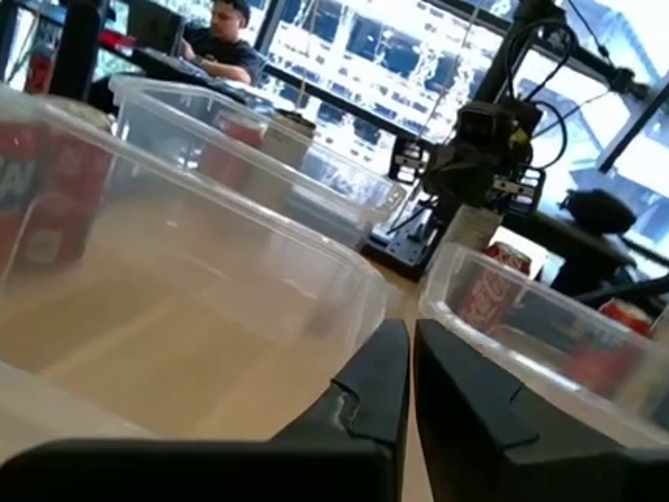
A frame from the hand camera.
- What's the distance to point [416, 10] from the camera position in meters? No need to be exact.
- About 3.3 m
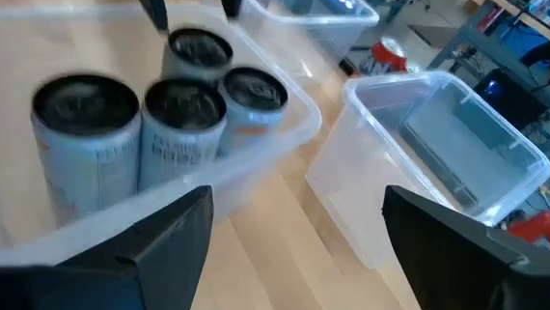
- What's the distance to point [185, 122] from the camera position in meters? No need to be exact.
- About 0.2 m
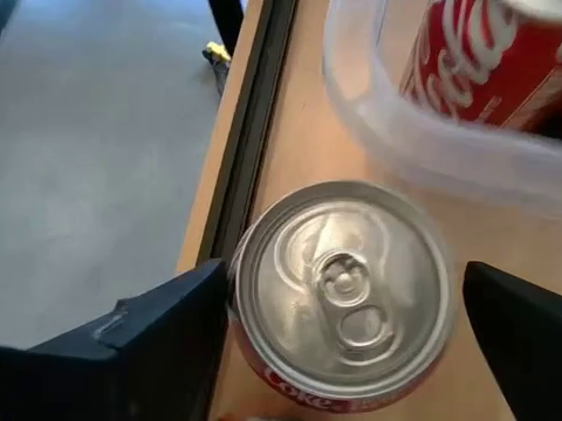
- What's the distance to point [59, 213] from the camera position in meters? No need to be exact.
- About 1.1 m
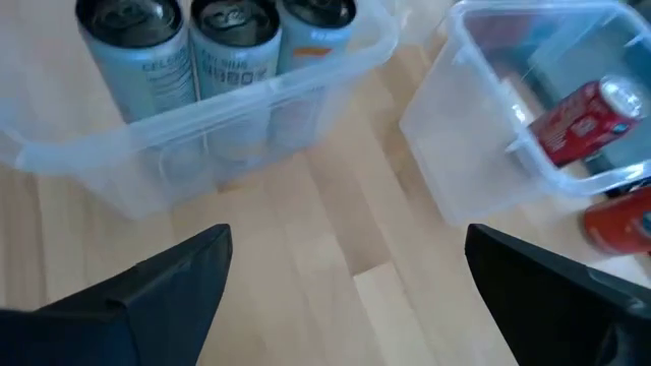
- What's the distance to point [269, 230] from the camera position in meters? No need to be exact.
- About 0.3 m
